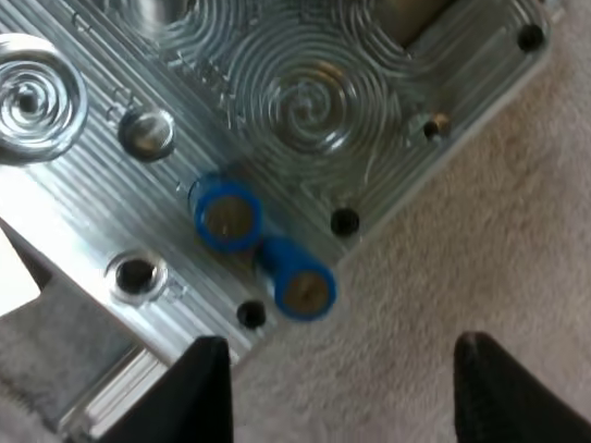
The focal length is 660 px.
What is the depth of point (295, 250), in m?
0.21
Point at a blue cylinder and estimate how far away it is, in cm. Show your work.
Location: (302, 285)
Edge pixels: (275, 301), (312, 255)
Span in pixels = √((312 - 275)² + (301 - 255)²) = 59 px
Actual span ≈ 1.7 cm
Depth = focal length × actual span / span in pixels = 660 × 1.7 / 59 = 19.0 cm
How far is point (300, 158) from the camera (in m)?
0.23
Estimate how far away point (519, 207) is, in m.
0.31
